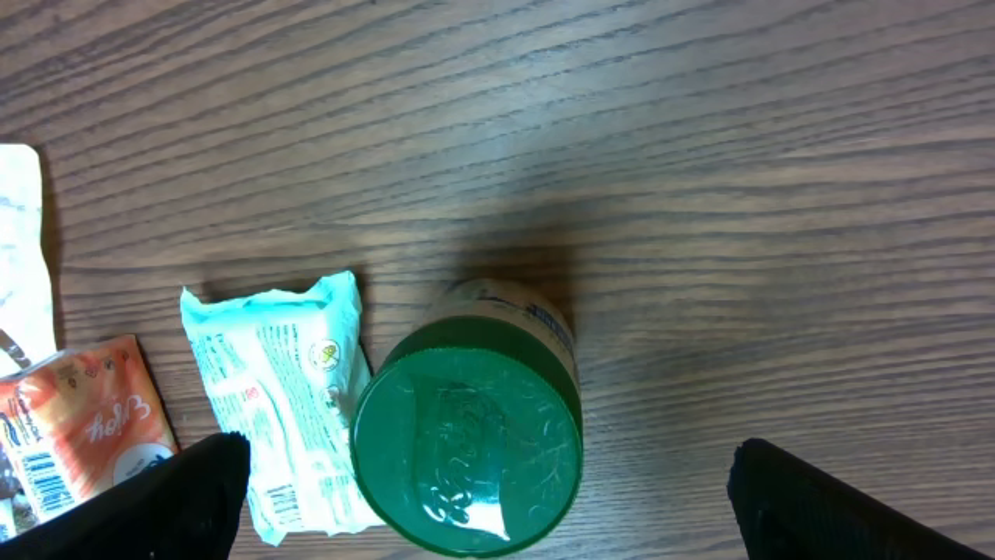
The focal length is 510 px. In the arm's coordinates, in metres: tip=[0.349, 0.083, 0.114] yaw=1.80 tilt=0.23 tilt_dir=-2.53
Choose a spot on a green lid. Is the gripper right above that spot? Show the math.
Green lid: at (468, 451)
Going straight down, the gripper lands at: (505, 384)
Gap right in the image: about -0.010 m
Gap up in the image: about -0.019 m
Image right, in the arm's axes = (cos(yaw), sin(yaw)) = (cos(1.80), sin(1.80)) = (-0.227, 0.974)
Image up, in the arm's axes = (-sin(yaw), cos(yaw)) = (-0.974, -0.227)
Move = gap right * image right + gap up * image up = -0.010 * (-0.227, 0.974) + (-0.019) * (-0.974, -0.227) = (0.021, -0.005) m
Goal = tip + move = (0.349, 0.083) + (0.021, -0.005) = (0.370, 0.078) m
Distance to move = sqrt(0.021^2 + (-0.005)^2) = 0.022 m
Lined up (within 0.02 m)? 0.022 >= 0.02, so no
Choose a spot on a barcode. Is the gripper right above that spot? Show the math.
Barcode: at (282, 495)
Going straight down, the gripper lands at: (505, 384)
Gap right in the image: about -0.104 m
Gap up in the image: about -0.091 m
Image right, in the arm's axes = (cos(yaw), sin(yaw)) = (cos(1.80), sin(1.80)) = (-0.227, 0.974)
Image up, in the arm's axes = (-sin(yaw), cos(yaw)) = (-0.974, -0.227)
Move = gap right * image right + gap up * image up = -0.104 * (-0.227, 0.974) + (-0.091) * (-0.974, -0.227) = (0.112, -0.081) m
Goal = tip + move = (0.349, 0.083) + (0.112, -0.081) = (0.461, 0.002) m
Distance to move = sqrt(0.112^2 + (-0.081)^2) = 0.138 m
Lined up (within 0.02 m)? 0.138 >= 0.02, so no
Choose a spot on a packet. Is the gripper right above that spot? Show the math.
Packet: at (274, 339)
Going straight down, the gripper lands at: (505, 384)
Gap right in the image: about -0.095 m
Gap up in the image: about -0.013 m (measured parallel to the ground, though from here the point appears above the landing spot)
Image right, in the arm's axes = (cos(yaw), sin(yaw)) = (cos(1.80), sin(1.80)) = (-0.227, 0.974)
Image up, in the arm's axes = (-sin(yaw), cos(yaw)) = (-0.974, -0.227)
Move = gap right * image right + gap up * image up = -0.095 * (-0.227, 0.974) + (-0.013) * (-0.974, -0.227) = (0.034, -0.090) m
Goal = tip + move = (0.349, 0.083) + (0.034, -0.090) = (0.383, -0.007) m
Distance to move = sqrt(0.034^2 + (-0.090)^2) = 0.096 m
Lined up (within 0.02 m)? 0.096 >= 0.02, so no
